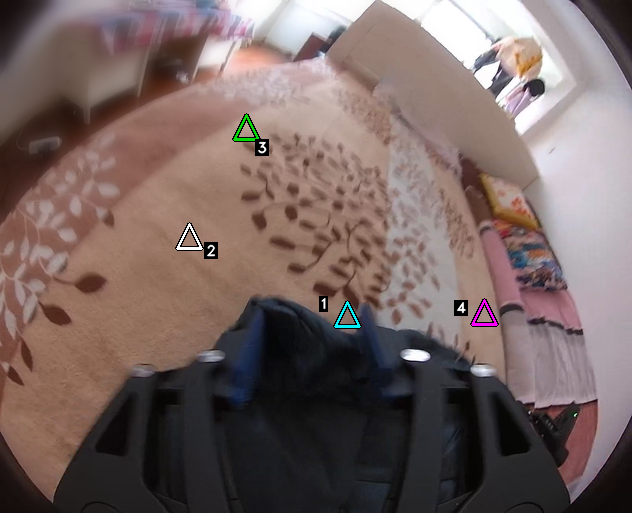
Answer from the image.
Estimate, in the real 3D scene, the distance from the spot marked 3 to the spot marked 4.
approximately 70.2cm
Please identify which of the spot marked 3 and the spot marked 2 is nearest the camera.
the spot marked 2
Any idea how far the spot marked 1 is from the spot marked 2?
approximately 19.0cm
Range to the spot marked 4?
approximately 51.8cm
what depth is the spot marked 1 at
approximately 27.0cm
